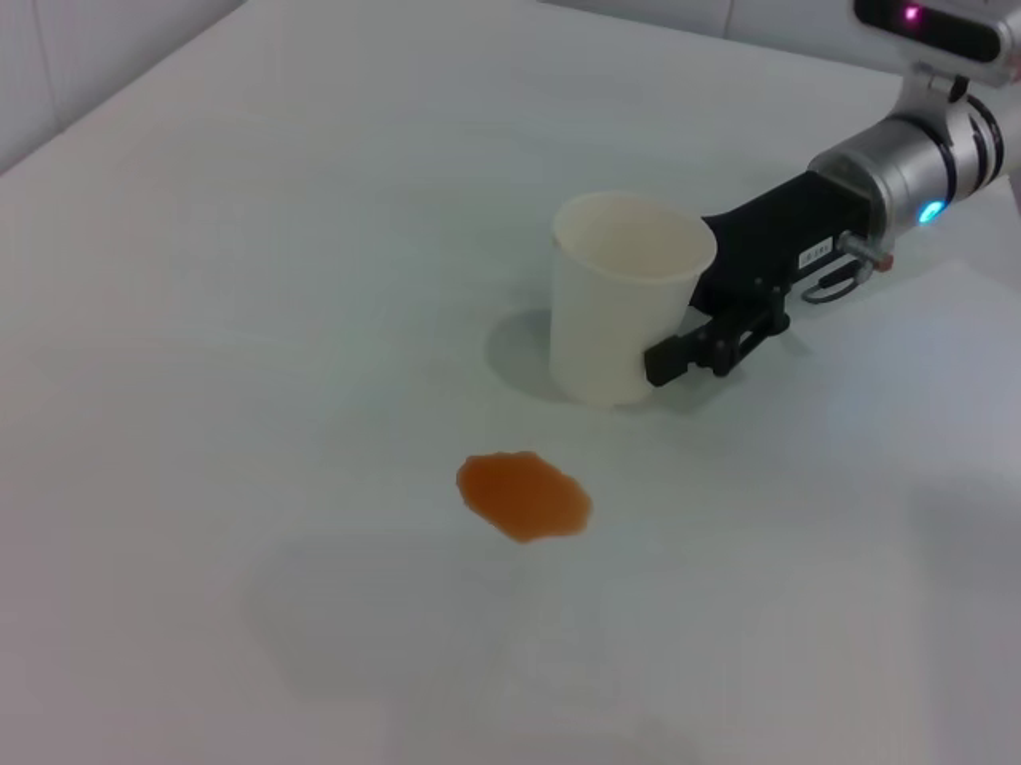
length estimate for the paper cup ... 9.6 centimeters
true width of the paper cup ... 6.0 centimeters
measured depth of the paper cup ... 41.3 centimeters
